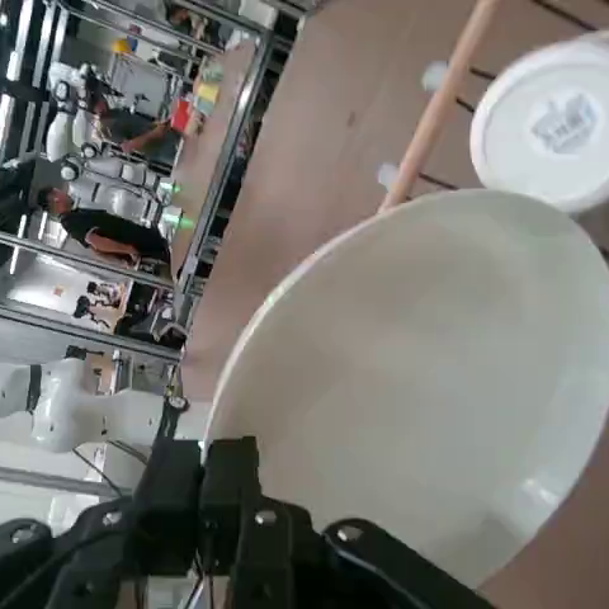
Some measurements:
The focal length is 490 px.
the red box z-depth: 3.190 m
